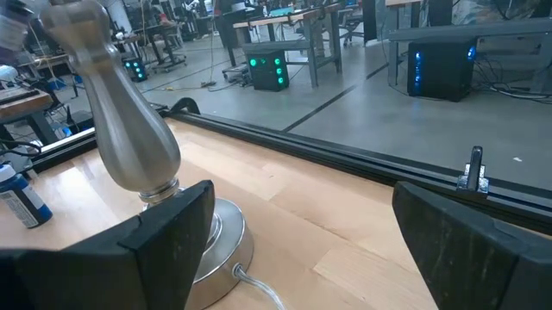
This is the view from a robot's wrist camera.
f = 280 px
Input: Are the camera and the spot at <338, 284> separated by more than 310 mm? Answer yes or no.
Output: no
Input: distance from camera to the spot at <257, 269>?
Output: 269 mm
Input: In terms of distance to the camera, which is greater: the spot at <535, 226> or the spot at <149, 80>?
Output: the spot at <149, 80>
Input: Which has more distance from the camera: the spot at <403, 17> or the spot at <398, 284>?
Output: the spot at <403, 17>
Input: Report the point-to-point distance between the spot at <398, 274> and the spot at <149, 80>.
Output: 3921 mm
Input: Need depth of the spot at <398, 274> from the camera.
Output: 235 mm
